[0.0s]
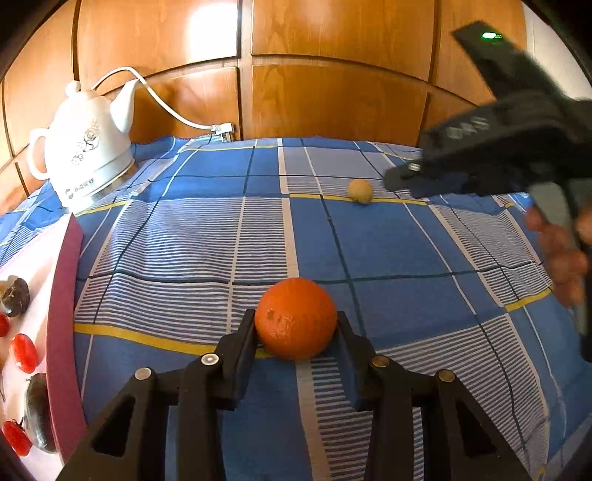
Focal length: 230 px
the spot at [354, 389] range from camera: 0.065 m
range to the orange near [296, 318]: 0.093 m
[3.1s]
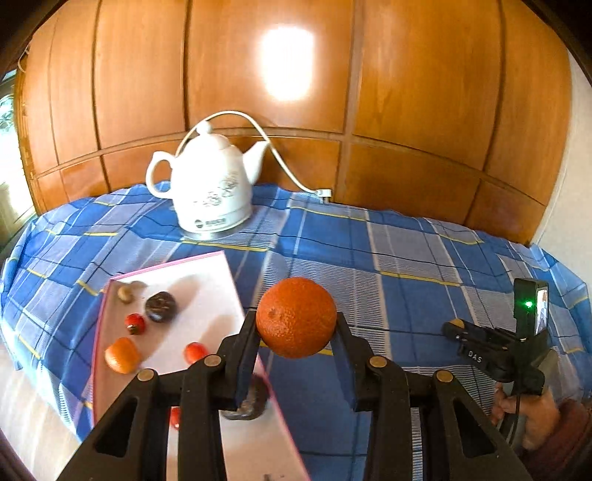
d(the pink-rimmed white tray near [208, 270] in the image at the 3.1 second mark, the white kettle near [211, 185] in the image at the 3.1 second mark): 0.133 m
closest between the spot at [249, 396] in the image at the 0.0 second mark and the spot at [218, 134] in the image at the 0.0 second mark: the spot at [249, 396] in the image at the 0.0 second mark
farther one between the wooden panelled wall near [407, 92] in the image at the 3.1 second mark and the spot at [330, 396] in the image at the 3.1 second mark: the wooden panelled wall near [407, 92] in the image at the 3.1 second mark
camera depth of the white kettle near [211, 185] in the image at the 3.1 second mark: 0.329 m
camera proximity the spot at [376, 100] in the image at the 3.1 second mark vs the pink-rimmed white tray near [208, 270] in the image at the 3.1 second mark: the pink-rimmed white tray near [208, 270] in the image at the 3.1 second mark
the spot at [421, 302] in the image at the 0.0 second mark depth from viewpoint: 0.137 m
